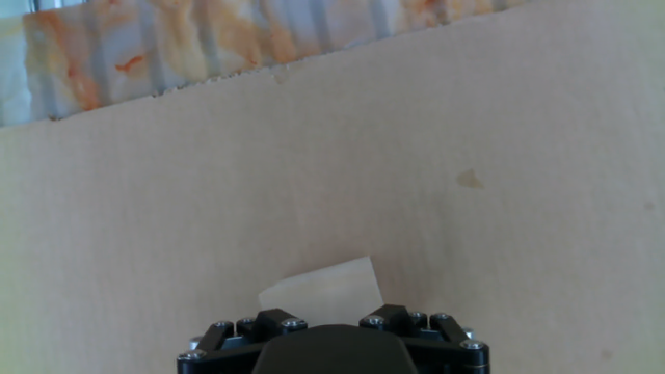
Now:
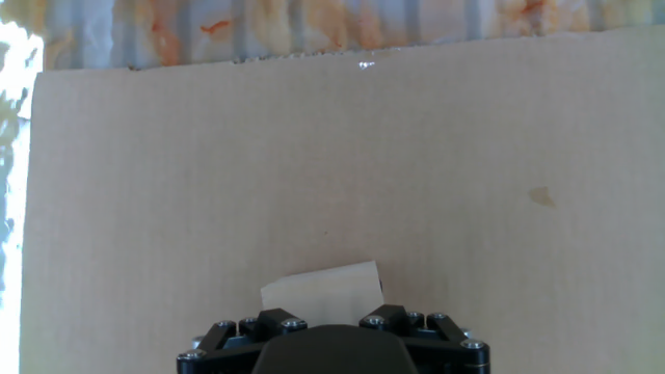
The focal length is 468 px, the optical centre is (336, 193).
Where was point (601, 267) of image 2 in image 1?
[535, 238]
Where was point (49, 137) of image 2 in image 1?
out of view
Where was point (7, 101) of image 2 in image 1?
out of view
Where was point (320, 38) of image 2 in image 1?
[235, 59]
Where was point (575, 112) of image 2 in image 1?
[489, 94]
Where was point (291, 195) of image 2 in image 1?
[230, 219]
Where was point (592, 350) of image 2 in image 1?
[540, 319]
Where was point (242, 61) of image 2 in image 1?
[161, 94]
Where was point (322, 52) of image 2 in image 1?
[238, 72]
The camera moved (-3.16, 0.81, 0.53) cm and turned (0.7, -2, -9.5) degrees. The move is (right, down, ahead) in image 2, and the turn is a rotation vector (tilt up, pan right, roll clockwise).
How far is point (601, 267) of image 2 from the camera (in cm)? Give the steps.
In image 1: (535, 238)
Lens distortion: small
Without the rotation = (535, 238) rotated by (-0.7, 2, 9.5) degrees = (544, 279)
Shift in x = 544 − 601 = -57 px
Pixels from centre = 544 − 336 = 208 px
Depth = (focal length × move right − pixels from centre × move ahead) / shift = (468 × (-3.16) − 208 × 0.53) / (-57) = (-1478.88 − 110.24) / (-57) = -1589.12 / (-57) = 27.9 cm
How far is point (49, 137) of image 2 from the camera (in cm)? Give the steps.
In image 1: out of view, so can't triangulate
Estimated depth ≈ 32.6 cm
